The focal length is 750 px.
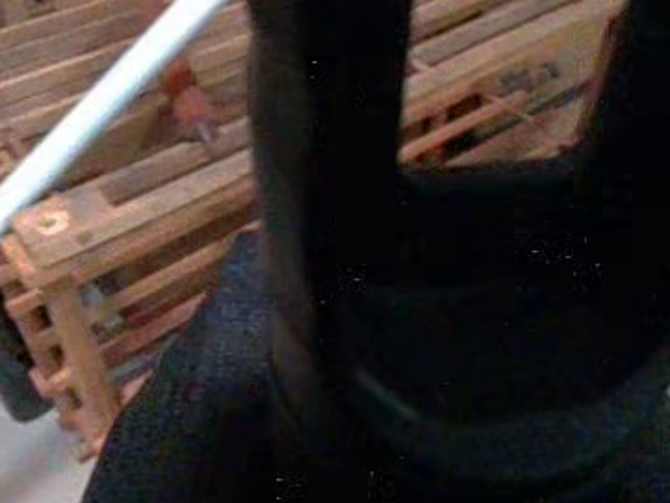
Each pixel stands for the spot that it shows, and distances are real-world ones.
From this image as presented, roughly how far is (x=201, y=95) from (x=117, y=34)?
156 mm

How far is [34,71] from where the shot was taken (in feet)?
1.710

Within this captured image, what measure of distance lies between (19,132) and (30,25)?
0.438 ft

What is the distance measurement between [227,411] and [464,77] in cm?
50.8

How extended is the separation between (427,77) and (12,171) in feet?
0.917

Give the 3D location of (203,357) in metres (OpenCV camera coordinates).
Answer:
(-0.011, 0.009, 0.067)

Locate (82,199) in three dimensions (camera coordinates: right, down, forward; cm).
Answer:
(-14.2, -2.9, 42.9)

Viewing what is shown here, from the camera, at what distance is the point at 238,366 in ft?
0.219

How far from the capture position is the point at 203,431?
6.3 centimetres

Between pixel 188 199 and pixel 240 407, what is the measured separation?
38.7cm

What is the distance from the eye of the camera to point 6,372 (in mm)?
808

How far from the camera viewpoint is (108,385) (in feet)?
1.721

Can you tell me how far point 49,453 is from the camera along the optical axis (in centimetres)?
84.5

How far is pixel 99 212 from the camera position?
422 mm

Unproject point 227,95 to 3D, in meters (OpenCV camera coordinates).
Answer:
(-0.071, -0.103, 0.499)

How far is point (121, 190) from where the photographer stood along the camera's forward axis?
44.0 cm

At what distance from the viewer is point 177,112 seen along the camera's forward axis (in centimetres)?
46.2

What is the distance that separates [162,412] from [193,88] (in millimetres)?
430
